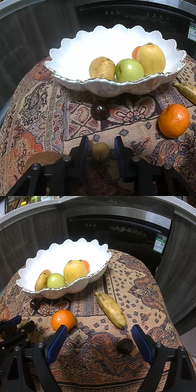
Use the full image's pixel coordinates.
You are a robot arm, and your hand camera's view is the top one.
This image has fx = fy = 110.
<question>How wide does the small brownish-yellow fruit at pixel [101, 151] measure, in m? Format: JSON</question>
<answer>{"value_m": 0.022}</answer>
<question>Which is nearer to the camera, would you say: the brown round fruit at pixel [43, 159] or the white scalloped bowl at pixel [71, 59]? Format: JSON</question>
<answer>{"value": "brown round fruit"}</answer>
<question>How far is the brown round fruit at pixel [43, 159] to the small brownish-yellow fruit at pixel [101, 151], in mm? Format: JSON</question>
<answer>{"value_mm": 64}</answer>
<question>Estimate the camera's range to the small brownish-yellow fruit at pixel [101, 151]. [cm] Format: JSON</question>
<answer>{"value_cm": 11.4}</answer>
